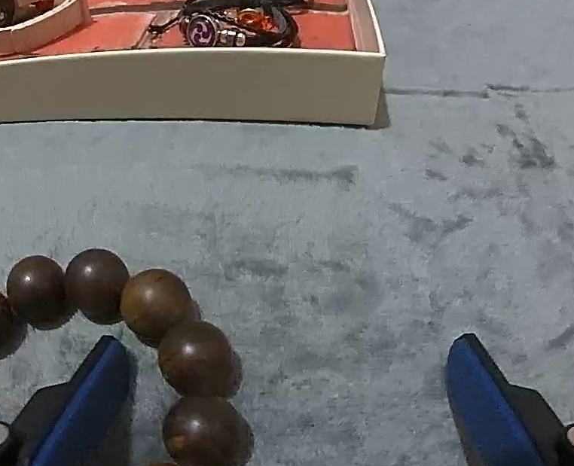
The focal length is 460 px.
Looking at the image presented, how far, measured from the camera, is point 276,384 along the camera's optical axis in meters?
0.120

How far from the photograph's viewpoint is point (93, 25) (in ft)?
0.878

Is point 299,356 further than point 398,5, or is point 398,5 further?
point 398,5

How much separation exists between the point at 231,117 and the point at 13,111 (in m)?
0.107

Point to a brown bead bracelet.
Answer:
(178, 365)

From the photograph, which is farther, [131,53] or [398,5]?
[398,5]

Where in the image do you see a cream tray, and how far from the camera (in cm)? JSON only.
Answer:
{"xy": [110, 93], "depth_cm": 18.3}

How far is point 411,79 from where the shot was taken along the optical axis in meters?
0.228

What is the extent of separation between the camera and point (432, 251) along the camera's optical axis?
0.495 ft

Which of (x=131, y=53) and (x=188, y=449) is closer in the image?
(x=188, y=449)

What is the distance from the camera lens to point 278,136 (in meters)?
0.188

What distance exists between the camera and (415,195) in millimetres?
168

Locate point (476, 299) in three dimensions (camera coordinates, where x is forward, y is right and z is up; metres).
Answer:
(0.138, 0.060, -0.021)

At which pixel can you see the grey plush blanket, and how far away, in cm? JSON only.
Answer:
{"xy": [547, 191], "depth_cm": 17.0}

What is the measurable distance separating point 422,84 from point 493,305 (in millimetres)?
134

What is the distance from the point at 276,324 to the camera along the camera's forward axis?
0.132 metres

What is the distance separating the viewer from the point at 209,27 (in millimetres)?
227

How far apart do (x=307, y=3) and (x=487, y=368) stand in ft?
0.872

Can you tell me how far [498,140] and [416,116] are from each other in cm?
4.0

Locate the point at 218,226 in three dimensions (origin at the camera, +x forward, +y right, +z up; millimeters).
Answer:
(155, -23, 2)
